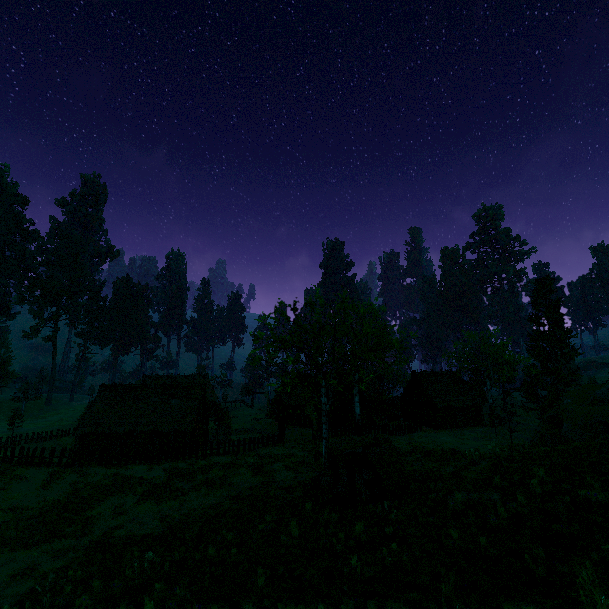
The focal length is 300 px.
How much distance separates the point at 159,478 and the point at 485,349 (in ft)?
145

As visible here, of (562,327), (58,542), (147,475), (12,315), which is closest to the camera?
(58,542)

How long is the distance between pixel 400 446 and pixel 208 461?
58.4 ft

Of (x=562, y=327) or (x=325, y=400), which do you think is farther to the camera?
(x=562, y=327)

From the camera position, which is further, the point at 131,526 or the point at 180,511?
the point at 180,511

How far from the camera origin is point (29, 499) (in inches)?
696

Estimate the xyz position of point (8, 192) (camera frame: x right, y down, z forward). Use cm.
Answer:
(-6838, -2579, 7025)

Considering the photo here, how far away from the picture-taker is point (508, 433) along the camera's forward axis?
39469mm

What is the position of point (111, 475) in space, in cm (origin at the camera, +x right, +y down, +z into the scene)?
(-1355, 1201, 2141)

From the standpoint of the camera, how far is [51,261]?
2532 inches

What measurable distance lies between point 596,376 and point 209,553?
300 ft

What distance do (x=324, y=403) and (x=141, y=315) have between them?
72722 mm

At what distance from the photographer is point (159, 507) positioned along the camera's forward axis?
16578 millimetres

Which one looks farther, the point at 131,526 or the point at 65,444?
the point at 65,444

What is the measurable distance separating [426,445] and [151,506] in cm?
2802

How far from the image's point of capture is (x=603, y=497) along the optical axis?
7047 mm

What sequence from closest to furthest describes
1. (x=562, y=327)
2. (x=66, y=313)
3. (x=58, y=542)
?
1. (x=58, y=542)
2. (x=562, y=327)
3. (x=66, y=313)

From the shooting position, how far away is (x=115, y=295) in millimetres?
77375

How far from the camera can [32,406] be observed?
190ft

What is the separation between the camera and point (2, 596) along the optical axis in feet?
31.5

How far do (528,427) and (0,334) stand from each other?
107 m

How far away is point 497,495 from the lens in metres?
9.54

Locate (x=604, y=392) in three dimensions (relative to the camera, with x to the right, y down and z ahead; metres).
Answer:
(17.48, 5.13, 17.73)
